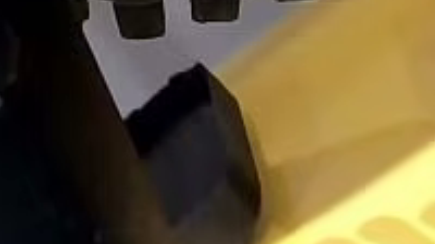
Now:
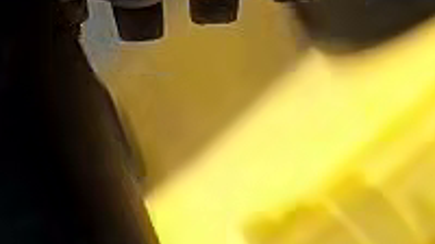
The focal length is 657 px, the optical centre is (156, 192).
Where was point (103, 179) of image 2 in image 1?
on the gripper
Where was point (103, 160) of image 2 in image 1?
on the gripper
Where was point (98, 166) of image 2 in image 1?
on the gripper
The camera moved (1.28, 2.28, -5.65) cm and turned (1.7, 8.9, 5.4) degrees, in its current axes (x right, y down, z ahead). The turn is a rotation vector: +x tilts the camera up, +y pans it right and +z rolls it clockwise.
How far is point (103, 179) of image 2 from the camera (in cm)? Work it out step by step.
Same point in image 1: it moves with the camera, so can't triangulate
Estimated depth ≈ 6.4 cm
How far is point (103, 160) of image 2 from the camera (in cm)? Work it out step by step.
Same point in image 1: it moves with the camera, so can't triangulate
Estimated depth ≈ 6.4 cm
